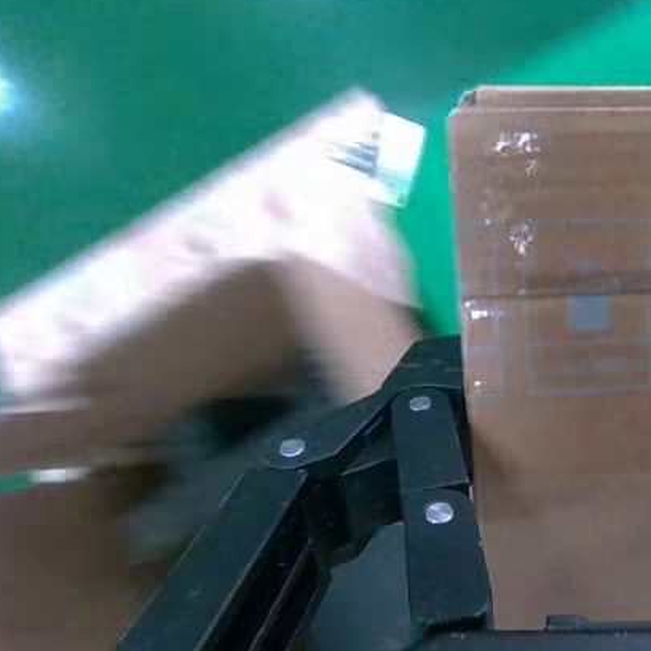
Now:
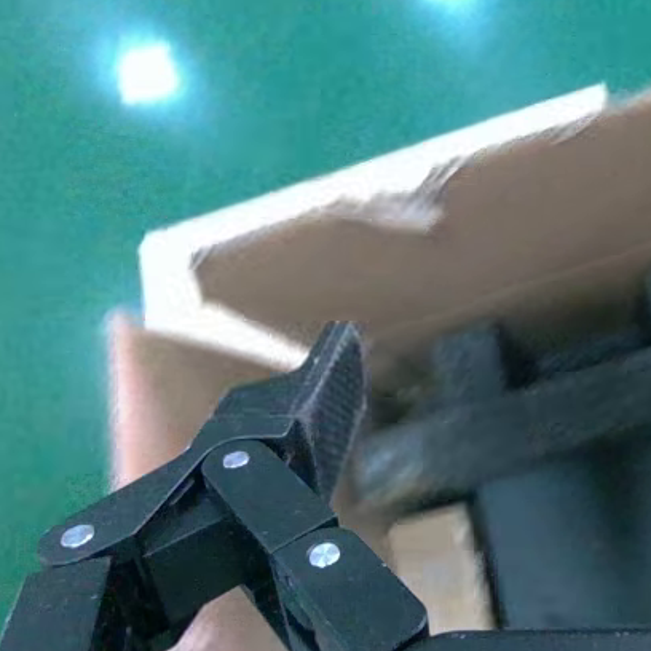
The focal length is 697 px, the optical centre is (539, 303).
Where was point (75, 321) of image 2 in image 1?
out of view
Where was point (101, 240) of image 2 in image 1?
out of view
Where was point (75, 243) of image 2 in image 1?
out of view
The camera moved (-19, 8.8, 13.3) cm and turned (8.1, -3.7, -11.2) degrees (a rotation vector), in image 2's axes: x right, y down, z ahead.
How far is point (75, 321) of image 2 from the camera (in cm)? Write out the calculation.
In image 1: out of view, so can't triangulate
Depth ~ 47.4 cm
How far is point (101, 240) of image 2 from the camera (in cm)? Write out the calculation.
In image 1: out of view, so can't triangulate
Depth ~ 48.5 cm
